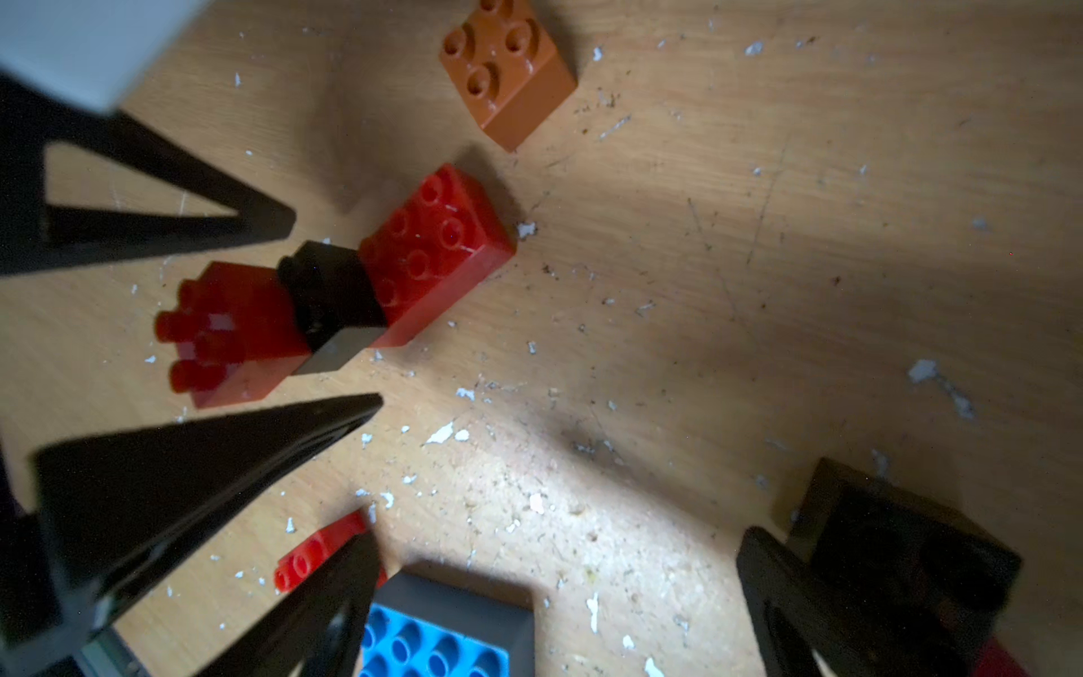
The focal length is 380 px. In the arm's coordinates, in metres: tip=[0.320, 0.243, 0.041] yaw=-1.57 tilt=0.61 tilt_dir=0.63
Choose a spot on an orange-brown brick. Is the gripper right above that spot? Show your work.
Orange-brown brick: at (505, 66)
Going straight down, the gripper lands at: (589, 498)
Offset right in the image ≈ -0.022 m
Offset up in the image ≈ 0.128 m
Image right, in the arm's axes = (cos(yaw), sin(yaw)) = (cos(-1.57), sin(-1.57)) = (0.001, -1.000)
Image up, in the arm's axes = (-sin(yaw), cos(yaw)) = (1.000, 0.001)
Move = offset right × image right + offset up × image up = -0.022 × (0.001, -1.000) + 0.128 × (1.000, 0.001) = (0.128, 0.022) m
New position = tip + move = (0.320, 0.243) + (0.128, 0.022) = (0.448, 0.265) m
Length of the move = √(0.128² + 0.022²) = 0.130 m
Lined up (within 0.02 m)? 0.130 ≥ 0.02, so no
